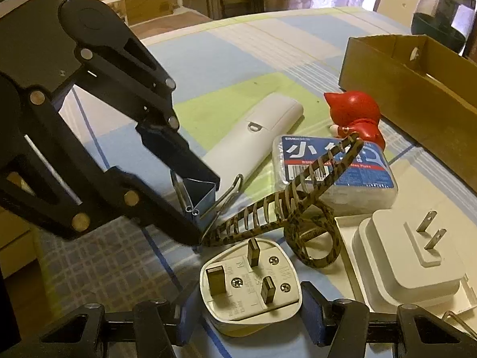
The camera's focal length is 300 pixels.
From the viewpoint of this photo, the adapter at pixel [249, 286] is 127 mm away.
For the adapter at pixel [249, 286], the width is 42 mm.
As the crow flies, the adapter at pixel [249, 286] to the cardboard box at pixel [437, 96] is 230 mm.
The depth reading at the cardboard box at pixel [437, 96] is 214 mm.
